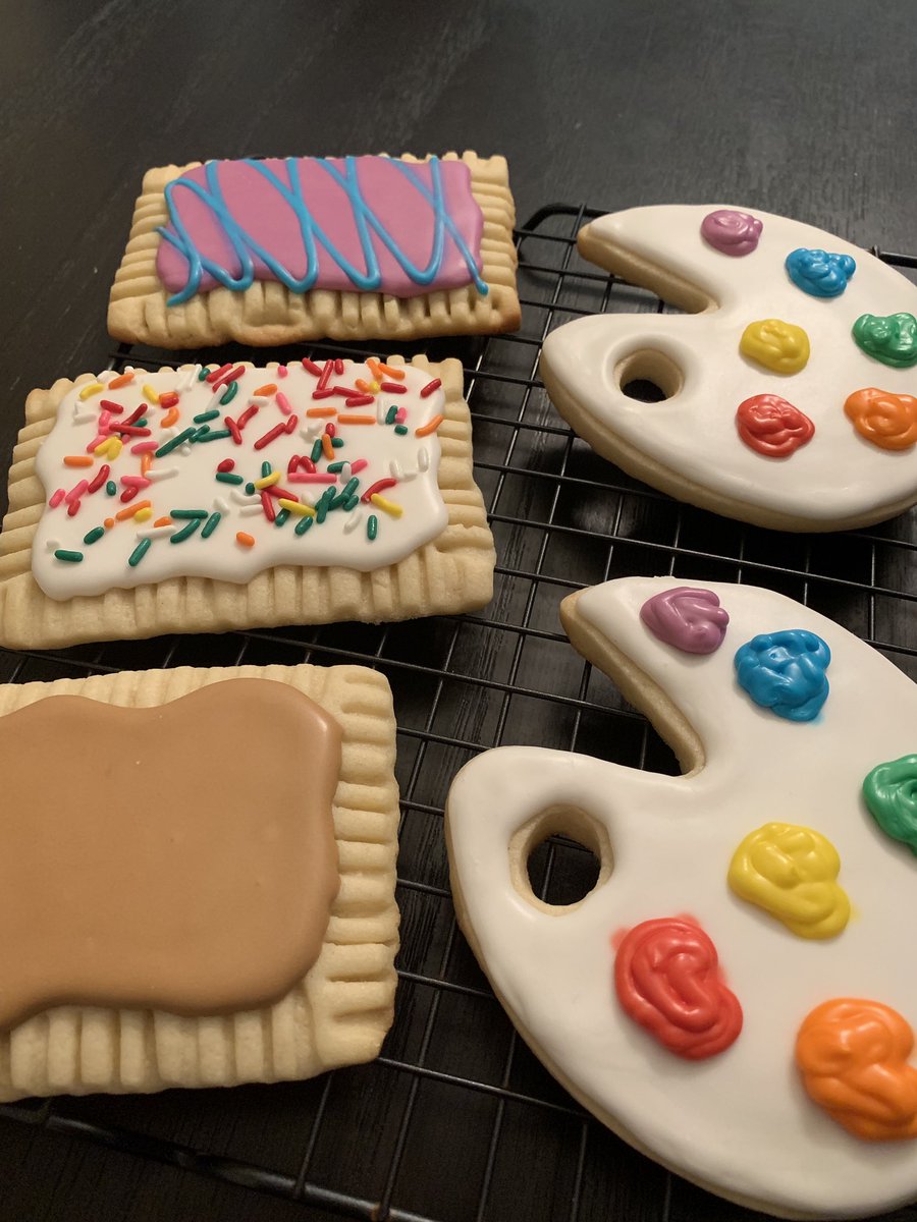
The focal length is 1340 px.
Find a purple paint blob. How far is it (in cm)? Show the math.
Location: (686, 618)
Endpoints: (642, 606), (725, 630)
Size in the image = √((725 - 642)² + (630 - 606)²) = 86 px
Physical size ≈ 1.4 cm
Distance from the camera = focal length × physical size / size in the image = 1340 × 1.4 / 86 = 21.8 cm
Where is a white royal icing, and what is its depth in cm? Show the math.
Location: (230, 500)
Endpoints: (47, 507), (439, 452)
Size in the image = √((439 - 47)² + (507 - 452)²) = 396 px
Physical size ≈ 7.2 cm
Distance from the camera = focal length × physical size / size in the image = 1340 × 7.2 / 396 = 24.4 cm
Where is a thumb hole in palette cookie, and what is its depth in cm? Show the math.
Location: (560, 857)
Endpoints: (526, 898), (593, 819)
Size in the image = √((593 - 526)² + (898 - 819)²) = 104 px
Physical size ≈ 1.8 cm
Distance from the camera = focal length × physical size / size in the image = 1340 × 1.8 / 104 = 23.2 cm
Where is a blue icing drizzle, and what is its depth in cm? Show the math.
Location: (313, 232)
Endpoints: (157, 230), (457, 230)
Size in the image = 457 - 157 = 300 px
Physical size ≈ 6.2 cm
Distance from the camera = focal length × physical size / size in the image = 1340 × 6.2 / 300 = 27.7 cm
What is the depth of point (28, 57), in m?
0.359
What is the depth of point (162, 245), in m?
0.282
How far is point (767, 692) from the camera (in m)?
0.218
